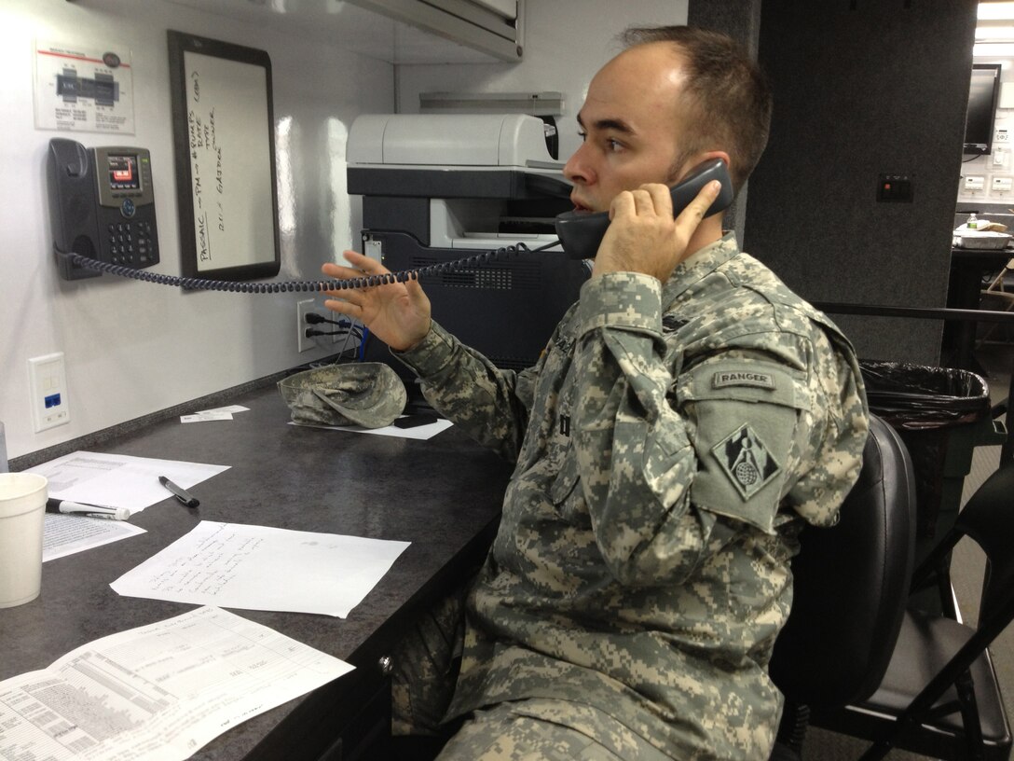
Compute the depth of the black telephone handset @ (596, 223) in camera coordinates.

1.41 metres

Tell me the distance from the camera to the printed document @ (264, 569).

1.32 metres

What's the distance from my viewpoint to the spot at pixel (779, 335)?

1.26 metres

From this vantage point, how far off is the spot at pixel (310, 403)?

1.76 metres

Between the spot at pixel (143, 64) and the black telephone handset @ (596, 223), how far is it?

0.66 metres

